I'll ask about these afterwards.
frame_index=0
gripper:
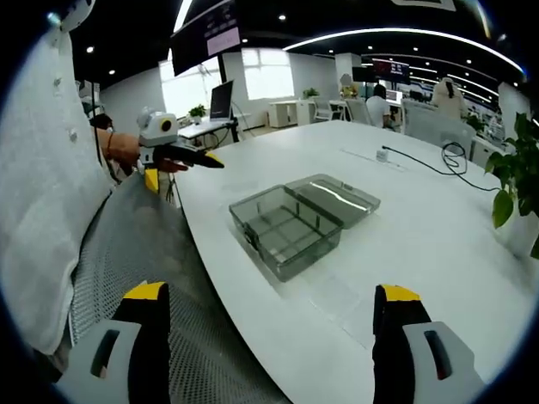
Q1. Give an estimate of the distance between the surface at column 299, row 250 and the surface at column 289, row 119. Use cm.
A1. 529.0 cm

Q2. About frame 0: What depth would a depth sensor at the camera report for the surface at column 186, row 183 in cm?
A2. 56.6 cm

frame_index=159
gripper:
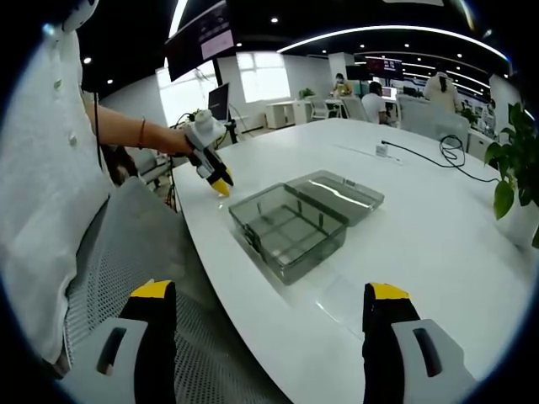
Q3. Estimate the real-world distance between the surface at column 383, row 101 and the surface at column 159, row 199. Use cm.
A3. 238.6 cm

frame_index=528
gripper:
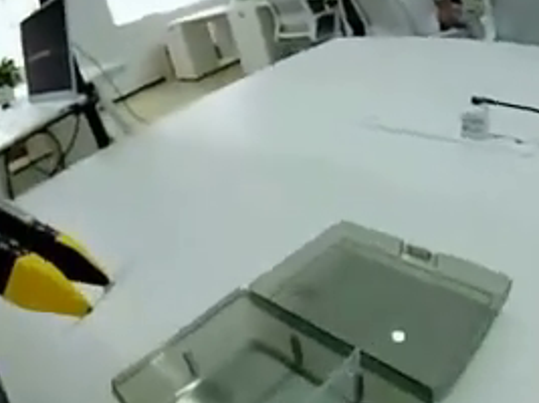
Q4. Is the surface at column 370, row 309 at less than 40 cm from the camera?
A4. yes

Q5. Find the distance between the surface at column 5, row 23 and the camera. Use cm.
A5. 384.6 cm

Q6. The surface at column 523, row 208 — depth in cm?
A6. 38.1 cm

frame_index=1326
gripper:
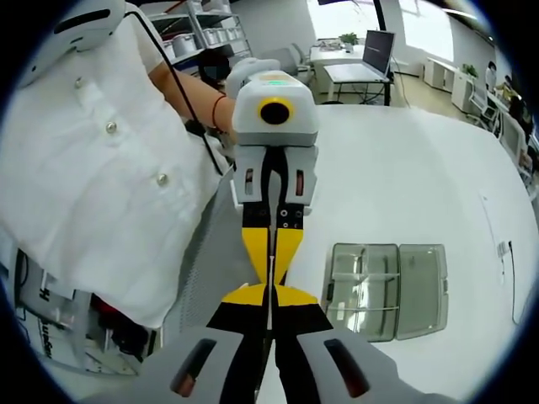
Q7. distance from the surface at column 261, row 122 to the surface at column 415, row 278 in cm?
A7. 33.1 cm

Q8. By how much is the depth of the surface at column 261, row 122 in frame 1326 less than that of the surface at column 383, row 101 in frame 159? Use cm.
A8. 143.1 cm

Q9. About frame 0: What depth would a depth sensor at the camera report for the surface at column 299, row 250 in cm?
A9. 27.4 cm

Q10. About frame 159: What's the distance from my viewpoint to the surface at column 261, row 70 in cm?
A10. 435.8 cm

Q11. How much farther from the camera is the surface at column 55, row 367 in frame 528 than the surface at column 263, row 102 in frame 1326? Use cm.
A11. 20.8 cm

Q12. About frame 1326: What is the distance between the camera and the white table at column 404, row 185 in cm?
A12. 34.5 cm

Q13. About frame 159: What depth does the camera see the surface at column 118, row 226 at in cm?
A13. 19.2 cm

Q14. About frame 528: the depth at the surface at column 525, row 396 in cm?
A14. 22.0 cm

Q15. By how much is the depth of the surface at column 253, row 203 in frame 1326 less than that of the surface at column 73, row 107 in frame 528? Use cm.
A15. 68.8 cm

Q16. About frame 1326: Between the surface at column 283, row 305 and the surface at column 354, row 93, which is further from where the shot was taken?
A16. the surface at column 354, row 93

